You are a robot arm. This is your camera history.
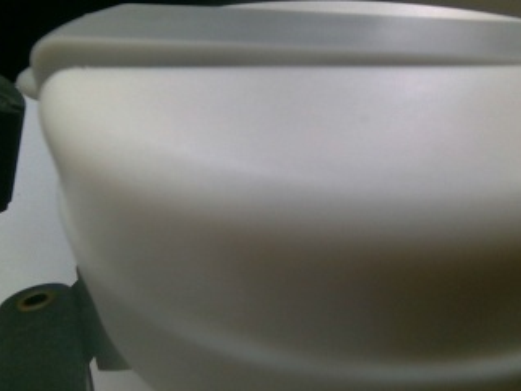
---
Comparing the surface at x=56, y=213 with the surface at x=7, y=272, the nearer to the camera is the surface at x=7, y=272.
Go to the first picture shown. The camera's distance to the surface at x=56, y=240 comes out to 18.9 cm.
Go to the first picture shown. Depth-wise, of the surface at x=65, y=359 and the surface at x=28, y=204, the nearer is the surface at x=65, y=359.
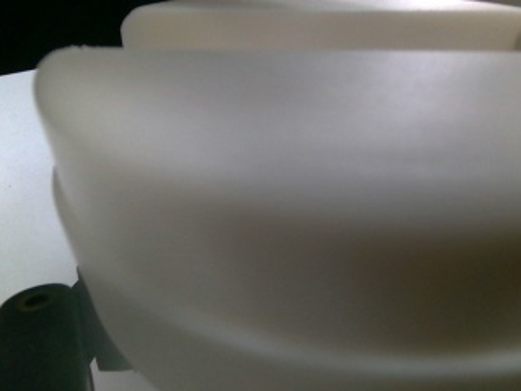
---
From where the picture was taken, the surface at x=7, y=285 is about 15.9 cm away.
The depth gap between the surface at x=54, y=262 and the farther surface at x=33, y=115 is 13.0 cm.
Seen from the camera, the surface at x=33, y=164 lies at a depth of 23.8 cm.
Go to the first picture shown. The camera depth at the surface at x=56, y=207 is 21.1 cm.
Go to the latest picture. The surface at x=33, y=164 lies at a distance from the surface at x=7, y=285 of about 10.6 cm.
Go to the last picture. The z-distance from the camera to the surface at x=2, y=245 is 17.9 cm.
